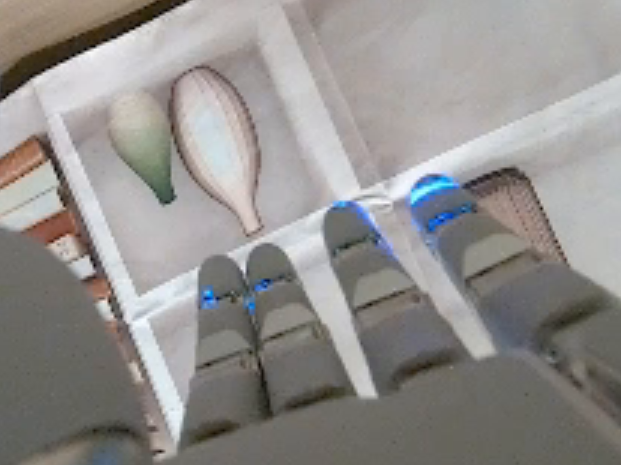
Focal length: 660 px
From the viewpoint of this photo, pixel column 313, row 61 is 52cm away.
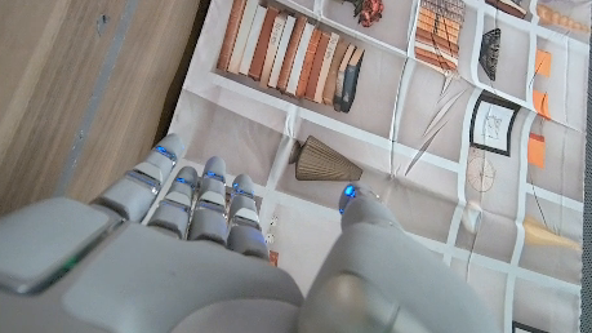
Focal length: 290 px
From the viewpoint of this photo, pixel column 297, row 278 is 47cm away.
